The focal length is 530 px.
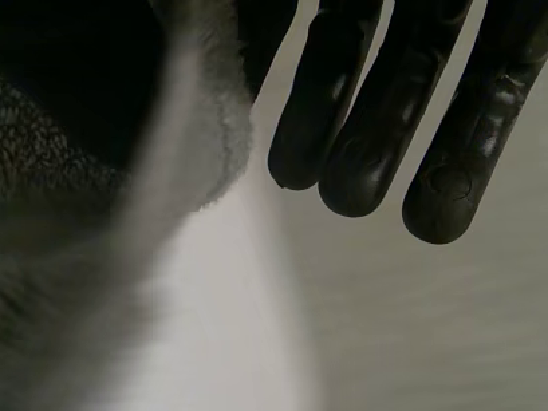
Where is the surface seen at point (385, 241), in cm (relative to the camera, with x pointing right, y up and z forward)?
(13.1, -4.3, 62.0)

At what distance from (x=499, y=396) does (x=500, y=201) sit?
231mm

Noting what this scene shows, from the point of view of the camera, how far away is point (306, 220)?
65.3cm

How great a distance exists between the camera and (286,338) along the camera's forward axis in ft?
2.241

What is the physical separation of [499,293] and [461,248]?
0.065 m

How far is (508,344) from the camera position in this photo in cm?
58.6

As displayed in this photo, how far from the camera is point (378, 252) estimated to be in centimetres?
62.5

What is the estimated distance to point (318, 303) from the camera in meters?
0.667

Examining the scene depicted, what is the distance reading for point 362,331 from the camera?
25.63 inches

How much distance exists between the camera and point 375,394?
2.164ft

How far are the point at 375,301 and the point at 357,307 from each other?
0.99 inches

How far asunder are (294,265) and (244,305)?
0.293ft

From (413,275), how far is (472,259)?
0.225 ft

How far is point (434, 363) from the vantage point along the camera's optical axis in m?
0.623

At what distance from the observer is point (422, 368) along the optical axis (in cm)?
63.0

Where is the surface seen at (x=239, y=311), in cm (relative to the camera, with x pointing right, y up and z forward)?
(-4.0, -12.3, 60.9)

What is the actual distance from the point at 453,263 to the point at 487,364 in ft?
0.416

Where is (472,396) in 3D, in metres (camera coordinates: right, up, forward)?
(0.235, -0.227, 0.613)
